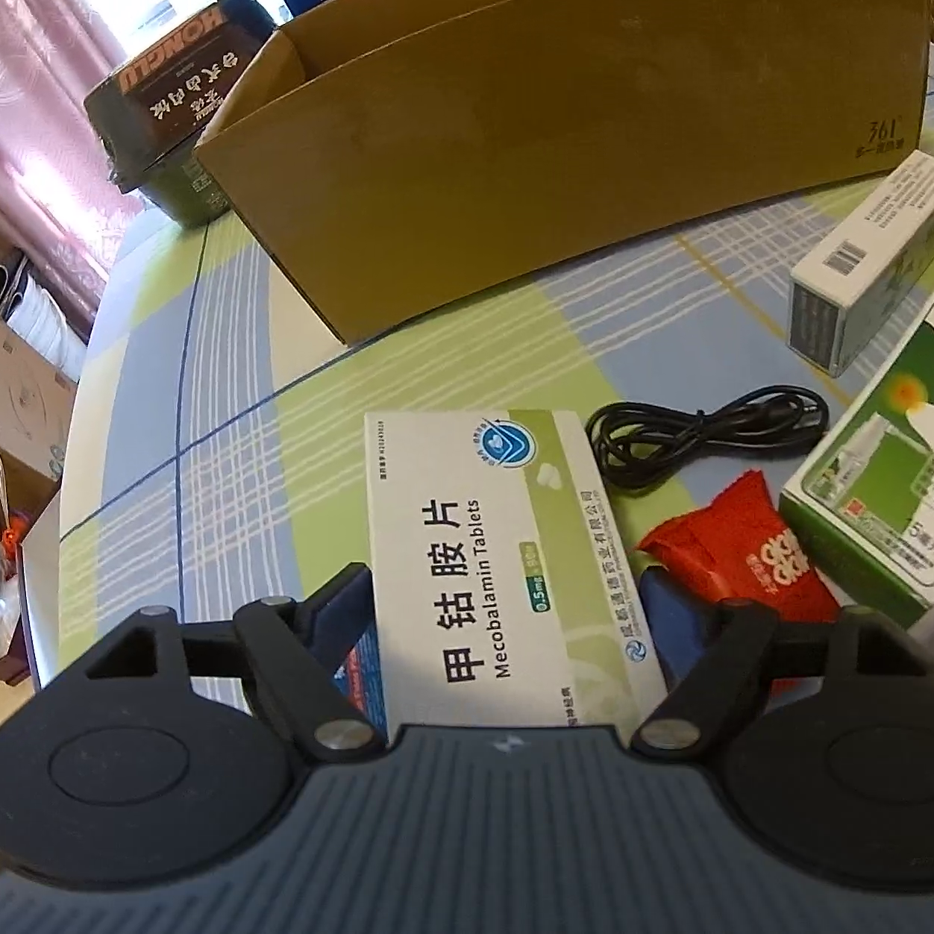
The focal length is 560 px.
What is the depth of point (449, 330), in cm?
25.7
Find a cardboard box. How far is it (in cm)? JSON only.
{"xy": [450, 130], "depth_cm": 18.7}
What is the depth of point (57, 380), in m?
0.97
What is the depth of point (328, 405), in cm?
25.7
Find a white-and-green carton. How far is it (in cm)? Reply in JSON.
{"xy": [509, 612], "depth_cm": 13.3}
